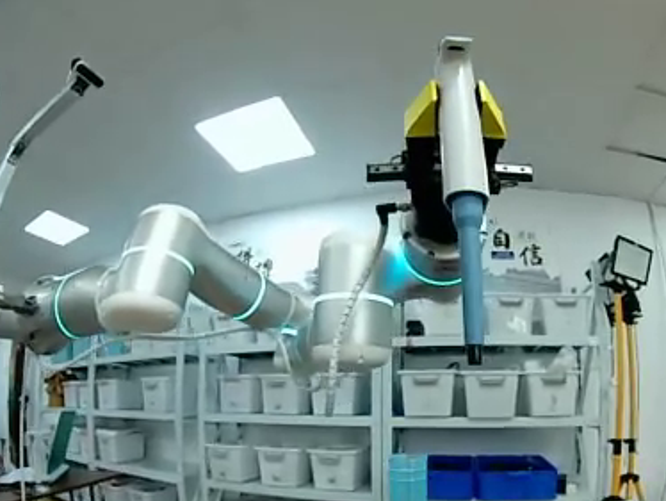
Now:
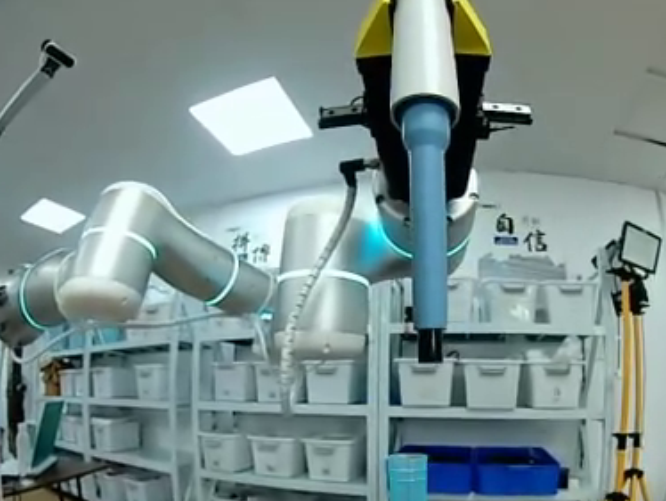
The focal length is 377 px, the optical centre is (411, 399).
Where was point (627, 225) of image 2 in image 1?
[619, 239]
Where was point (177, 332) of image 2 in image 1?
[182, 346]
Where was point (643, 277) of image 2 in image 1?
[636, 288]
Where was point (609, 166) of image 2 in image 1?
[602, 180]
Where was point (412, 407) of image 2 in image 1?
[414, 417]
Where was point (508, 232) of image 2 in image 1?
[504, 247]
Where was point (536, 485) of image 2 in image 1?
[535, 491]
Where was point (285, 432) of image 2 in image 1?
[291, 443]
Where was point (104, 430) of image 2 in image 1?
[109, 441]
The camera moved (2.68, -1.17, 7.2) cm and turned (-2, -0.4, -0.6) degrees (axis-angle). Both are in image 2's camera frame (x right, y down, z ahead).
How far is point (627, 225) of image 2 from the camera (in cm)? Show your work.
Same point in image 1: (619, 239)
Lens distortion: too large to triangulate
Depth ≈ 136.8 cm
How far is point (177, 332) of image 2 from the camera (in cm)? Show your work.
Same point in image 1: (182, 346)
Lens distortion: too large to triangulate
Depth ≈ 209.8 cm
